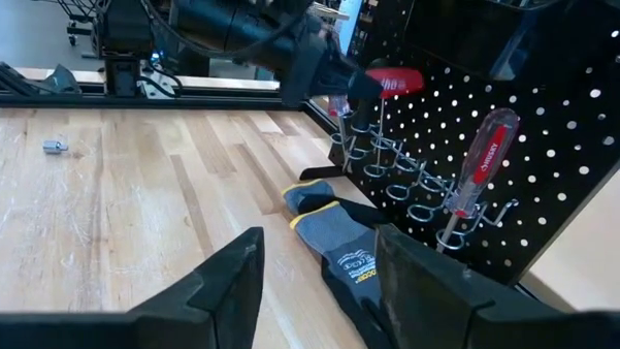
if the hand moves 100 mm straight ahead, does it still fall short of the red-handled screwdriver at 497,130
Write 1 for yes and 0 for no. 1
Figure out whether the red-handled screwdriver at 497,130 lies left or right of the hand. I'd say right.
